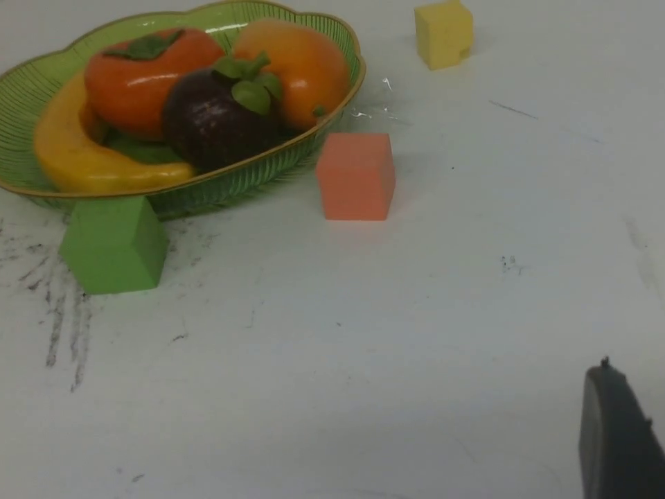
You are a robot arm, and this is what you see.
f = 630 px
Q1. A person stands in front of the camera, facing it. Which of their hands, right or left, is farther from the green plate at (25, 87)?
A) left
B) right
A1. A

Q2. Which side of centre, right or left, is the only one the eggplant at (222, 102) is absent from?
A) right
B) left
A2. A

